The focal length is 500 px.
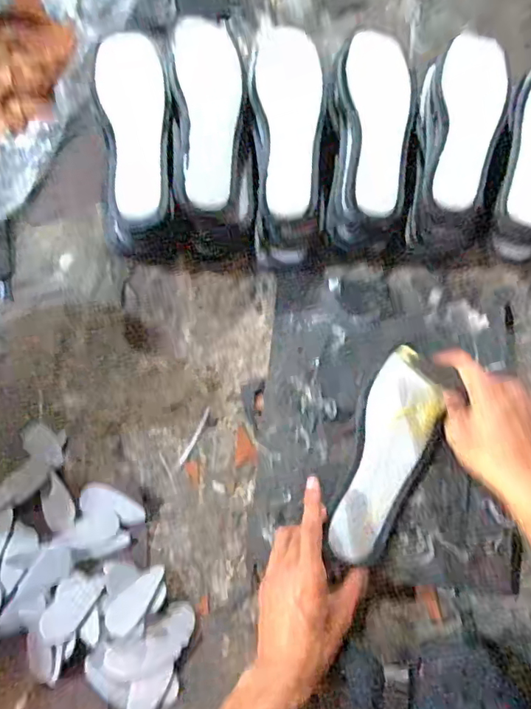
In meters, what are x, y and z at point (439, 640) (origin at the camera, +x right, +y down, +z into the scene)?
(0.170, 0.278, 0.487)

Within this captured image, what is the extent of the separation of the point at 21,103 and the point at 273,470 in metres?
0.616

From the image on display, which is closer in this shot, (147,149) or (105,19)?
(147,149)

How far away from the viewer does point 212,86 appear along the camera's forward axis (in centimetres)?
55.9

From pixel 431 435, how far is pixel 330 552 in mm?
160

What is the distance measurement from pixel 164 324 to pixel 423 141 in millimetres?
373

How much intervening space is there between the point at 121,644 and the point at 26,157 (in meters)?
0.613

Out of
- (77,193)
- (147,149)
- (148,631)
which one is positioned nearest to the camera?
(148,631)

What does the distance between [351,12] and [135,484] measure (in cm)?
70.8

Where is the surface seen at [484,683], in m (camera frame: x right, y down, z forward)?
(0.206, 0.309, 0.471)

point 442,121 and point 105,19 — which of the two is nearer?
point 442,121

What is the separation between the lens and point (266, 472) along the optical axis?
0.536 metres

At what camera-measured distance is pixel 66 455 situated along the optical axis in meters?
0.548

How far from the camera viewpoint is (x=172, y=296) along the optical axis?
611mm

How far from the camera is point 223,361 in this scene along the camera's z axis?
590mm

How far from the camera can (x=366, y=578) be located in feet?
1.616

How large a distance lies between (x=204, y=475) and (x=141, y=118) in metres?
0.398

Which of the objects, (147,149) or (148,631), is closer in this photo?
(148,631)

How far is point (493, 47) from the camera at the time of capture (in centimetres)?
58.2

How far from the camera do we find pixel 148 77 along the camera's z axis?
21.94 inches

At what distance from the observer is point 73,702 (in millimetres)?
478

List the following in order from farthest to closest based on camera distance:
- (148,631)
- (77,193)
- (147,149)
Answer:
1. (77,193)
2. (147,149)
3. (148,631)

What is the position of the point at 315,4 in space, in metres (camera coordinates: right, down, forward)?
(0.072, -0.504, 0.721)
